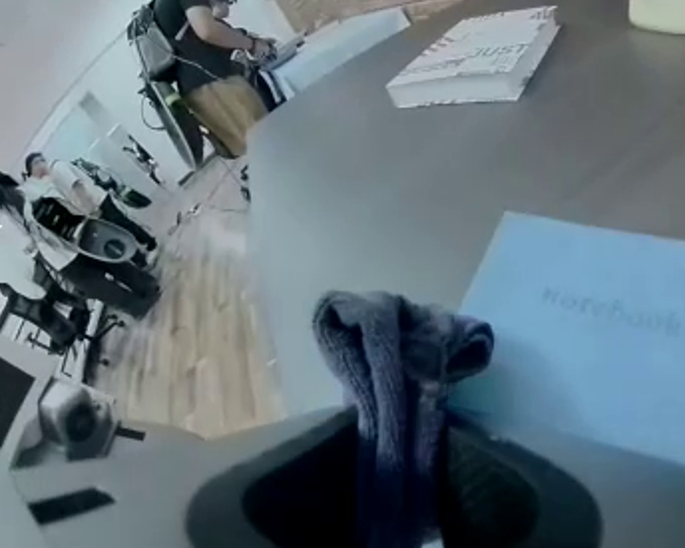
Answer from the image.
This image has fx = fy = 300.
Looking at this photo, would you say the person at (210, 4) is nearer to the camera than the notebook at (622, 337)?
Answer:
No.
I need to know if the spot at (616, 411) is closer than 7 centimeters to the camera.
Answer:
No.
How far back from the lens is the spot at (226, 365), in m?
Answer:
About 1.471 meters.
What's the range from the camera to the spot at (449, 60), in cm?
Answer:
About 30.6 centimeters.
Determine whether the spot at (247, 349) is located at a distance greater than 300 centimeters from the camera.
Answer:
No.
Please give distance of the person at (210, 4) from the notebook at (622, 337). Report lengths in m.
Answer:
About 1.669 meters.
